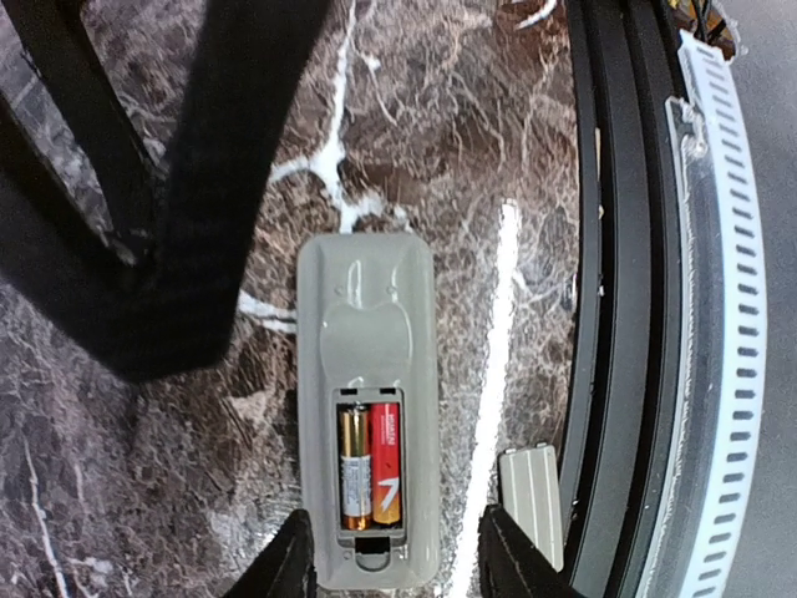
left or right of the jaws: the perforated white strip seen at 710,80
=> right
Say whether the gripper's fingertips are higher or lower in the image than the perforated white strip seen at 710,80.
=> lower
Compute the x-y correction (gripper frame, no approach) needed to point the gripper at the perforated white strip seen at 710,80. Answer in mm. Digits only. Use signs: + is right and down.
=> (199, -136)
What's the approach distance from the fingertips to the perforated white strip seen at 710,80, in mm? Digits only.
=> 168
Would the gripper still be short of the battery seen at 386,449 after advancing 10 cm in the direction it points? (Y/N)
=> N
